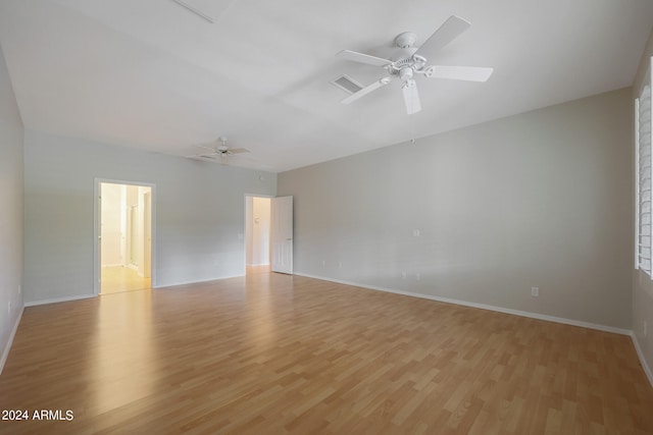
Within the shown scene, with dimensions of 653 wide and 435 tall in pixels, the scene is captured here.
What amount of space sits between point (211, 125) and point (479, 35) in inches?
144

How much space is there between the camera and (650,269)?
84.4 inches

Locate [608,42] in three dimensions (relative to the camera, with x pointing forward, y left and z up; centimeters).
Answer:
(247, -252, 157)

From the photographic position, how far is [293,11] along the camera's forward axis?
6.79 feet

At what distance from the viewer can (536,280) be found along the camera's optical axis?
3852 mm

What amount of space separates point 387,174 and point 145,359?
475 centimetres

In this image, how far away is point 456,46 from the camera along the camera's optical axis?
2471 millimetres

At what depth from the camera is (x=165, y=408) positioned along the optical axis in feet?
6.31

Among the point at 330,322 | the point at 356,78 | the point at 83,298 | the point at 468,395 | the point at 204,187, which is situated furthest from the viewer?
the point at 204,187

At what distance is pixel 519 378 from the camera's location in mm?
2346

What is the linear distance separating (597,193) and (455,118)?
201cm

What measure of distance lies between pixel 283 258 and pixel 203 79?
5304mm

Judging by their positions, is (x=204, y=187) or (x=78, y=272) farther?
(x=204, y=187)

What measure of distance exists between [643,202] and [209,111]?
4630mm

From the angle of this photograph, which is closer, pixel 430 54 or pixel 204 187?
pixel 430 54

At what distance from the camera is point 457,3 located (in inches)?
78.6

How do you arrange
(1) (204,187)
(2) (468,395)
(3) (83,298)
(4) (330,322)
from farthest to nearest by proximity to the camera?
(1) (204,187) > (3) (83,298) > (4) (330,322) > (2) (468,395)

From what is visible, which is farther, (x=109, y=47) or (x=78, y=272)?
(x=78, y=272)

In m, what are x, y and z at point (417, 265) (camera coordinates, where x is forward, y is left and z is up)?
(5.09, -1.68, -0.88)

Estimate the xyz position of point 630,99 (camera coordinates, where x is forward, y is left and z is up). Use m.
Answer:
(3.26, -3.58, 1.40)

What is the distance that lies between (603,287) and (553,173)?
1.54 metres

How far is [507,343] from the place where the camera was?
303cm

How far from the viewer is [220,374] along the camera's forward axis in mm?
2375
